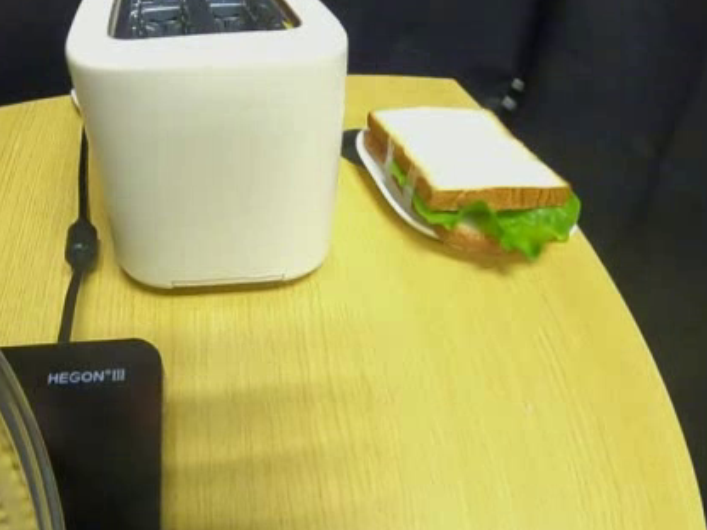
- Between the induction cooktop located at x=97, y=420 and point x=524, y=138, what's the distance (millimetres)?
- Best guess: 851mm.
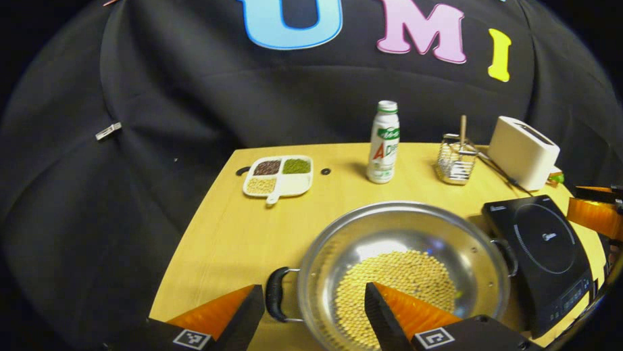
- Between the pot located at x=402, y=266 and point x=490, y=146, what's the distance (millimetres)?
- Best guess: 565mm.
